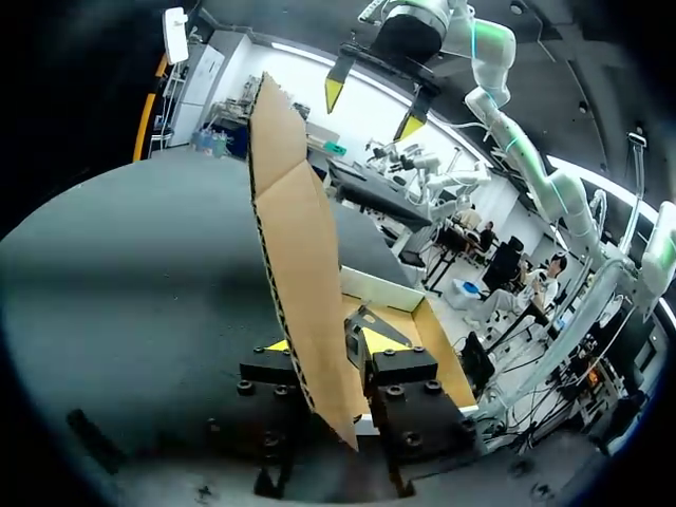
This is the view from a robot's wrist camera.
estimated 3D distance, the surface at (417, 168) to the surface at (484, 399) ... 1.519 m
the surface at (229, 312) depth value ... 0.192 m
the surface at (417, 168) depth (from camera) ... 1.423 m
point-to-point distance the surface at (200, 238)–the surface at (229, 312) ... 0.130 m
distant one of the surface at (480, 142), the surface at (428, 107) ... The surface at (480, 142)
